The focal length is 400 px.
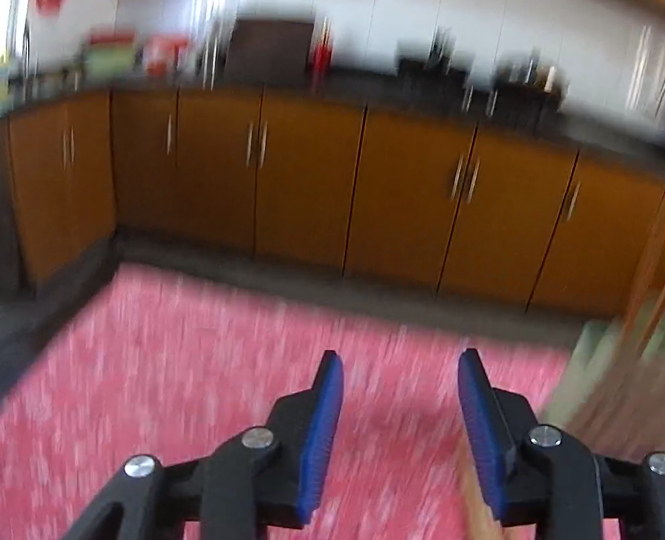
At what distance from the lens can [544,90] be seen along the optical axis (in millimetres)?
1219

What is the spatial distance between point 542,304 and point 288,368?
1.386 m

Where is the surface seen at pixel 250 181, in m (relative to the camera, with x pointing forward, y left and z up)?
(1.477, 0.316, 0.328)

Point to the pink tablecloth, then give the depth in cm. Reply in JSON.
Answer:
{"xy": [137, 393], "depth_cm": 31.4}

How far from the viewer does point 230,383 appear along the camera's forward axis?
34.1 cm

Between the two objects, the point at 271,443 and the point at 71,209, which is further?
the point at 71,209

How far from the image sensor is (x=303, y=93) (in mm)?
1275

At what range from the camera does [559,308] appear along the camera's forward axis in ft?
4.702

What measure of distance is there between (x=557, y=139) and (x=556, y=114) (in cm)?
52.8

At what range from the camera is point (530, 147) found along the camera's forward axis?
3.857 feet

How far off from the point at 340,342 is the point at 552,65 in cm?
174.9

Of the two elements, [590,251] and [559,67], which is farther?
[559,67]

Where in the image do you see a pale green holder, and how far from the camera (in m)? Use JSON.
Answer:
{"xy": [620, 395], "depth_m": 0.212}

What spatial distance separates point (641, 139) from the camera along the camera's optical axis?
1479 millimetres

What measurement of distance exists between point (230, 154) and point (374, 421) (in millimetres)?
1320

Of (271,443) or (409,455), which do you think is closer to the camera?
(271,443)

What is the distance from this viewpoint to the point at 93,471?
0.239 meters

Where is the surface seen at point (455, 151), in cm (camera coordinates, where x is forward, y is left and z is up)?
(124.7, -39.8, 39.5)

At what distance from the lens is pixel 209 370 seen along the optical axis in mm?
351
